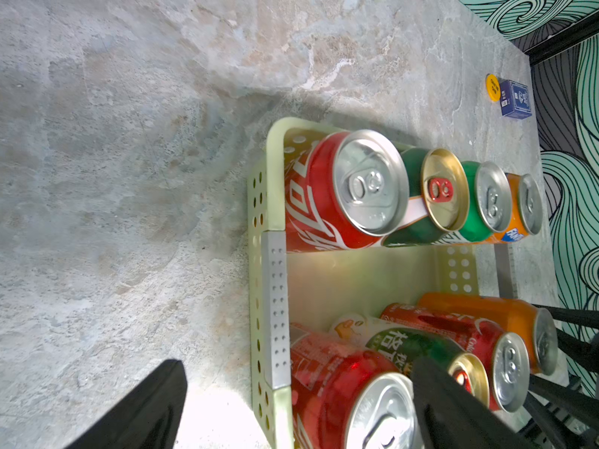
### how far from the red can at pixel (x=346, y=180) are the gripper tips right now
approx. 85 millimetres

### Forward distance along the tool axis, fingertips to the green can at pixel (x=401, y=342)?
approx. 60 millimetres

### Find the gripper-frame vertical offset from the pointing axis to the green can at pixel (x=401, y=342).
down 56 millimetres

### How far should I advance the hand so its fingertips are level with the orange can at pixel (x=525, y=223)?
approx. 141 millimetres

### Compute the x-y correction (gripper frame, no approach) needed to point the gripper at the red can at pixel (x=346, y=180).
right 25 millimetres, up 51 millimetres

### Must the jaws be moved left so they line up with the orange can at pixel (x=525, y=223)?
no

